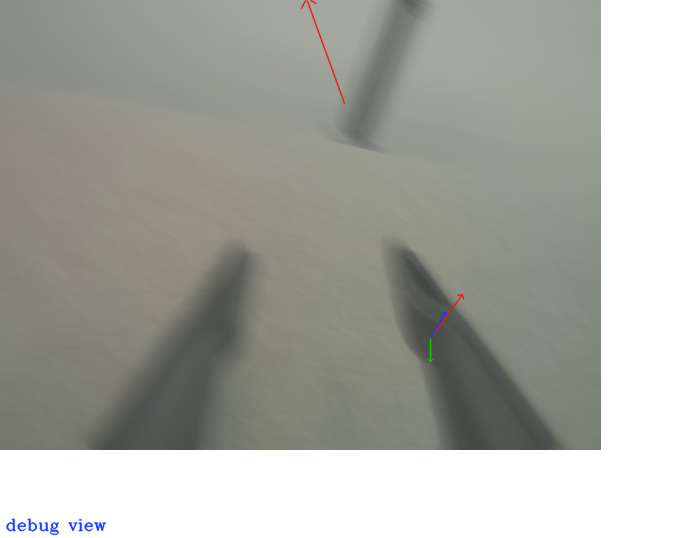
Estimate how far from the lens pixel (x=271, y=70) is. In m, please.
Seen from the camera, pixel (x=271, y=70) lies at a depth of 0.557 m.

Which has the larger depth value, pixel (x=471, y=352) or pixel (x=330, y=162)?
Comparing pixel (x=471, y=352) with pixel (x=330, y=162), the object at greater depth is pixel (x=330, y=162).

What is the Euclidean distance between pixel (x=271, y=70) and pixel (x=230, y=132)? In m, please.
Pixel (x=271, y=70) and pixel (x=230, y=132) are 0.288 m apart.

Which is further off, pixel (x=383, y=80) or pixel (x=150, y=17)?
Comparing how far pixel (x=383, y=80) and pixel (x=150, y=17) are from the camera, the farther is pixel (x=383, y=80).

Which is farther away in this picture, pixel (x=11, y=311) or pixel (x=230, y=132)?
Of the pair pixel (x=11, y=311) and pixel (x=230, y=132), the one farther out is pixel (x=230, y=132).

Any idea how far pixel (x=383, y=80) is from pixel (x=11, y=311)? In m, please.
A straight line from pixel (x=383, y=80) to pixel (x=11, y=311) would be 0.595 m long.

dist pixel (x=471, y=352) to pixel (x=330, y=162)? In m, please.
The real-world distance between pixel (x=471, y=352) and pixel (x=330, y=162) is approximately 0.269 m.

